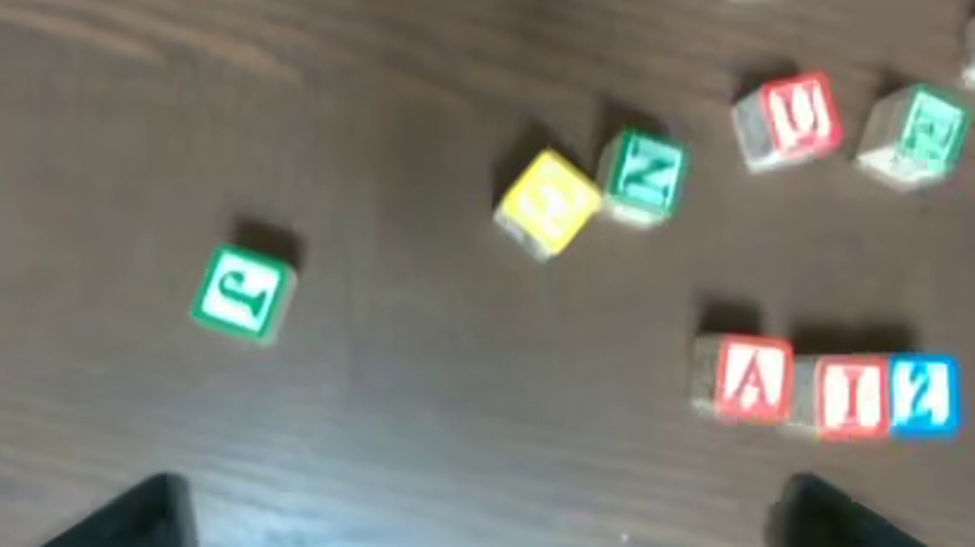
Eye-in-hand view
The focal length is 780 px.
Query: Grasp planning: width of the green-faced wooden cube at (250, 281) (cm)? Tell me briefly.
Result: Side to side, the width of the green-faced wooden cube at (250, 281) is about 3.2 cm.
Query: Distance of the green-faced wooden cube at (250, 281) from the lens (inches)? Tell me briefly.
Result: From the lens, the green-faced wooden cube at (250, 281) is about 11.5 in away.
